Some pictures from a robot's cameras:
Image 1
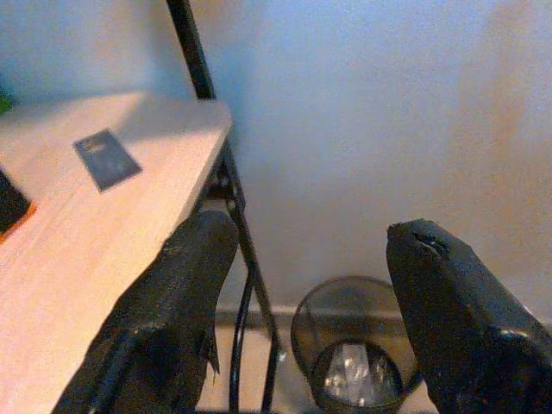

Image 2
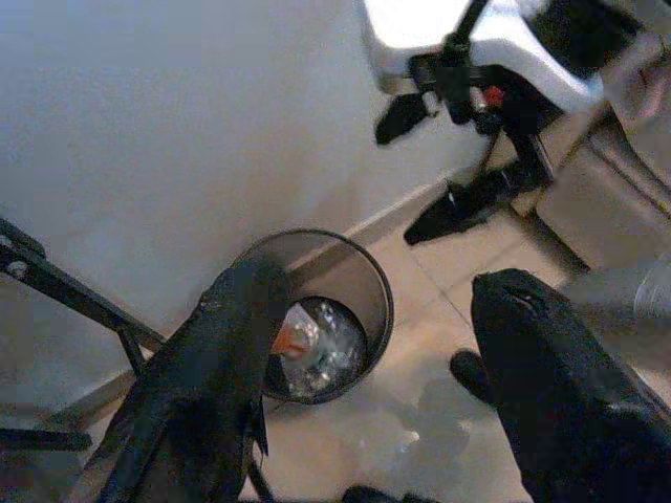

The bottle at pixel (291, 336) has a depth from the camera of 803 millimeters.
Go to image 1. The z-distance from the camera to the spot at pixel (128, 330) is 59 millimeters.
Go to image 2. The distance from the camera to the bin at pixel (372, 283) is 721 millimeters.
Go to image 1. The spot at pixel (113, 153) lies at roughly 385 millimeters from the camera.
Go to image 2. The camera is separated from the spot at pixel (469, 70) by 170 millimeters.
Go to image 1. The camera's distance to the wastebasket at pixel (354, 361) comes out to 839 millimeters.
